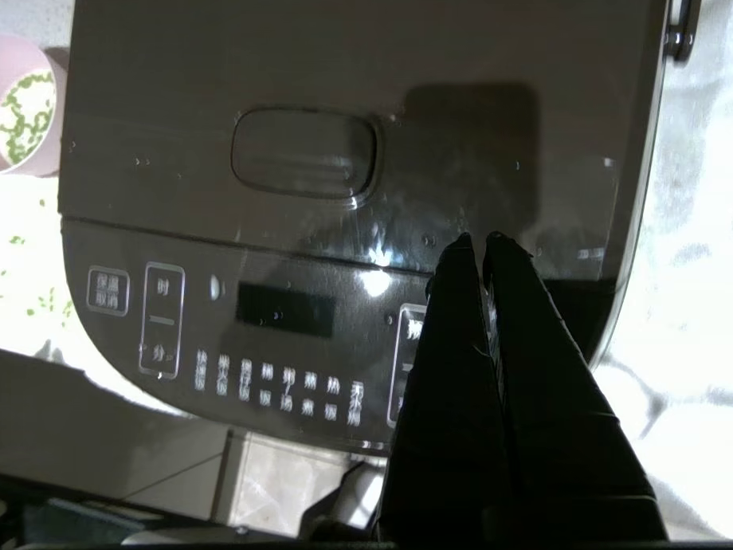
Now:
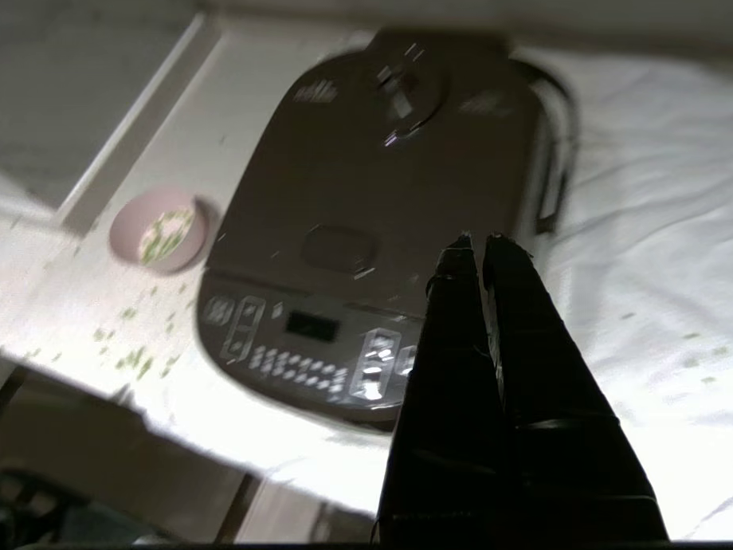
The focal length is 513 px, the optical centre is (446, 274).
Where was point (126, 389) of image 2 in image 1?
[49, 348]
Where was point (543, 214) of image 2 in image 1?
[673, 16]
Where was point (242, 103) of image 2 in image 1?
out of view
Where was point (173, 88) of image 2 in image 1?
out of view
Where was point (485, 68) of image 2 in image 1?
out of view
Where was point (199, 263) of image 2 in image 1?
hidden
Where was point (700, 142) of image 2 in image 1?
out of view
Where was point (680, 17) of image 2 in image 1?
out of view
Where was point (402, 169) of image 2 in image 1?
out of view
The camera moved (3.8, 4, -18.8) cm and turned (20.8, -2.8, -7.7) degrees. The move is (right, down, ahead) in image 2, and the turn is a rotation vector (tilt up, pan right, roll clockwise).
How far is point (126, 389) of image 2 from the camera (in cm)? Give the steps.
In image 1: (49, 348)
Lens distortion: small
With the camera's turn undone = (49, 348) rotated by (-20.8, 2.8, 7.7) degrees = (29, 490)
Disparity in y = 490 - 389 = 101 px
Pixels from centre = 490 - 274 = 216 px
Depth = (focal length × move down - pixels from centre × move ahead) / disparity = (513 × 4 - 216 × (-18.8)) / 101 = (2052 - (-4060.8)) / 101 = 6112.8 / 101 = 60.5 cm
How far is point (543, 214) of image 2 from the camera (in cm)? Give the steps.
In image 1: (673, 16)
Lens distortion: small
With the camera's turn undone = (673, 16) rotated by (-20.8, 2.8, 7.7) degrees = (699, 248)
Disparity in x = 699 - 543 = 156 px
Pixels from centre = 699 - 446 = 253 px
Depth = (focal length × move right - pixels from centre × move ahead) / disparity = (513 × 3.8 - 253 × (-18.8)) / 156 = (1949.4 - (-4756.4)) / 156 = 6705.8 / 156 = 43.0 cm
